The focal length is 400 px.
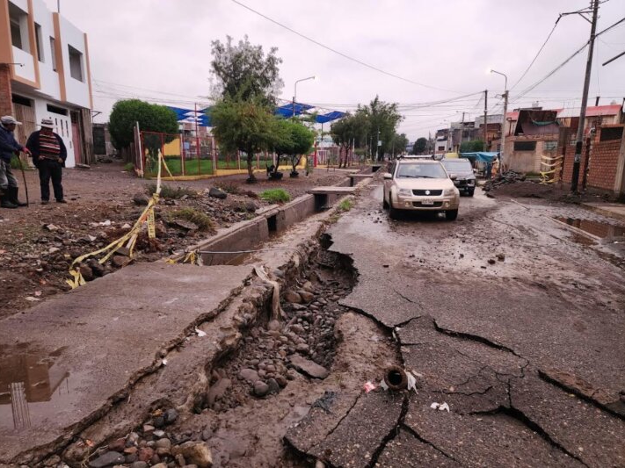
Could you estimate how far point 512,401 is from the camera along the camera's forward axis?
272 centimetres

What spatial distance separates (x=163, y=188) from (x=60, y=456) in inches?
352

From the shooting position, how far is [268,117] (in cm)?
1760

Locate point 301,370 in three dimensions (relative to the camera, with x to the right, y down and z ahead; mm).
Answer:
(-94, 1212, 3518)

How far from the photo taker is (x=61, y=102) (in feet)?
68.0

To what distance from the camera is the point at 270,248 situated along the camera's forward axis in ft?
24.6

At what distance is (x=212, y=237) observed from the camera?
7.46 m

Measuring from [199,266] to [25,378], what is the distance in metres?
2.70

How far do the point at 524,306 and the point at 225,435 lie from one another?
3617 mm

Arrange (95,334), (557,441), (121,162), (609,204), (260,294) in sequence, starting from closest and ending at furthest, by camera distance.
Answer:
1. (557,441)
2. (95,334)
3. (260,294)
4. (609,204)
5. (121,162)

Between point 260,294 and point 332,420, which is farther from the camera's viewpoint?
point 260,294

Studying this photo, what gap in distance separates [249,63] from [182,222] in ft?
106

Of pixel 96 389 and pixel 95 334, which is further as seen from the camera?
pixel 95 334

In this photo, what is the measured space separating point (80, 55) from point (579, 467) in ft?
93.9

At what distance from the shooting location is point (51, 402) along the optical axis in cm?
231

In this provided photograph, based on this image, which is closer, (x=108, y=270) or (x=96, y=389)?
(x=96, y=389)

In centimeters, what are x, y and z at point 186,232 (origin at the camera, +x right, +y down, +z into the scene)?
(-235, -3, 744)

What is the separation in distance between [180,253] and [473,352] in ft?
14.6

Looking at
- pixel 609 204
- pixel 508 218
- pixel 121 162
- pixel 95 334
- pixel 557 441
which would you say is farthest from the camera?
pixel 121 162

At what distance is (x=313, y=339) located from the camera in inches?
169

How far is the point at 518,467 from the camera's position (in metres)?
2.16

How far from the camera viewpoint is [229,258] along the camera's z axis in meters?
7.46

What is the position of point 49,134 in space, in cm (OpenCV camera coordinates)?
(-487, -184, 738)
